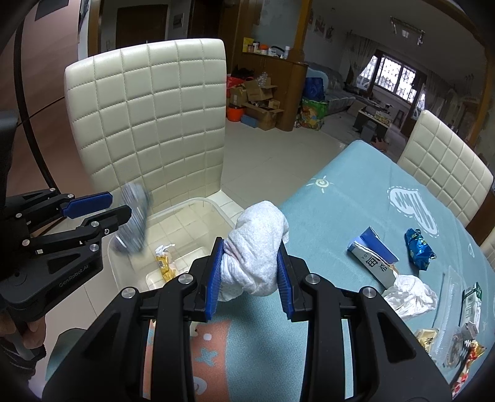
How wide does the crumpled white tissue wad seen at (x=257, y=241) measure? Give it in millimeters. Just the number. 31
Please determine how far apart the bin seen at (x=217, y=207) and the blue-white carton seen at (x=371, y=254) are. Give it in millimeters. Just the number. 322
